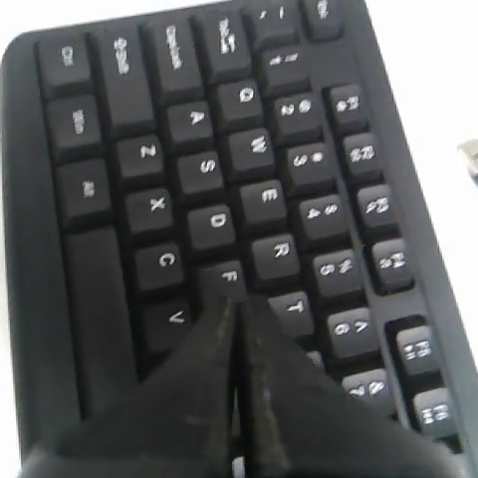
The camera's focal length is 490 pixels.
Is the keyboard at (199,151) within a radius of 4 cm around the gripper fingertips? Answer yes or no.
No
